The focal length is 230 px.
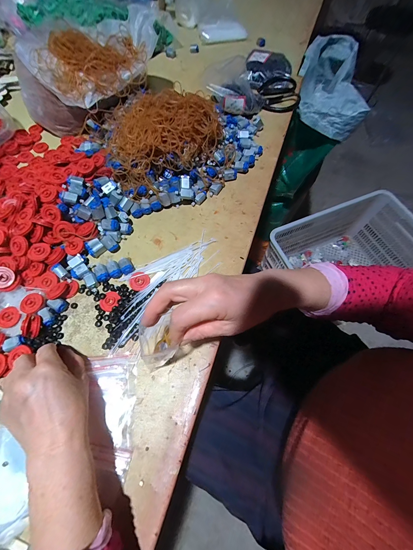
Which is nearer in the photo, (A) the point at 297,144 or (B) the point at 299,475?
(B) the point at 299,475

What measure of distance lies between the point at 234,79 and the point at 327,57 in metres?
0.540

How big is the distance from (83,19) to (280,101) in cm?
48.2

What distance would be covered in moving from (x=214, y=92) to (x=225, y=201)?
0.855ft

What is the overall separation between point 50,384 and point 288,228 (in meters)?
0.918

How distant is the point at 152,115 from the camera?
403 millimetres

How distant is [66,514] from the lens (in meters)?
0.208

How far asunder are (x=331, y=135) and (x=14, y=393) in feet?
2.579

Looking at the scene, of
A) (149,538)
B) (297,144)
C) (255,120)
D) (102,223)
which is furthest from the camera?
(297,144)

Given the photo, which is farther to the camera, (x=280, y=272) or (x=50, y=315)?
(x=50, y=315)

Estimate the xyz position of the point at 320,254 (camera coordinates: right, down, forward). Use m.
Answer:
(0.583, -0.103, 1.190)

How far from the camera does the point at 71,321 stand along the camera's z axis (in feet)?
1.191

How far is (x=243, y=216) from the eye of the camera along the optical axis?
43.8 cm

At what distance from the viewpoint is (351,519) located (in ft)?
0.641

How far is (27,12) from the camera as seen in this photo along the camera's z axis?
606 millimetres

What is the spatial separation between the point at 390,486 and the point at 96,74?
726 mm

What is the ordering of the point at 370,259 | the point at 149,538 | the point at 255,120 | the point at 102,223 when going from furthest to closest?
1. the point at 370,259
2. the point at 255,120
3. the point at 102,223
4. the point at 149,538

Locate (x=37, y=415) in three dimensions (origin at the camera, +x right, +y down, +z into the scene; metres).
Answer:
(-0.175, 0.146, 0.242)

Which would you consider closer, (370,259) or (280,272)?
(280,272)

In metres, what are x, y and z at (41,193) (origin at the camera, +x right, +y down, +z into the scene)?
(-0.280, -0.138, 0.397)

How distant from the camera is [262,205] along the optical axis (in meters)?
0.448

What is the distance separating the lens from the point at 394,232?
104.7 centimetres

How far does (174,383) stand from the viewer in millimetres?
323
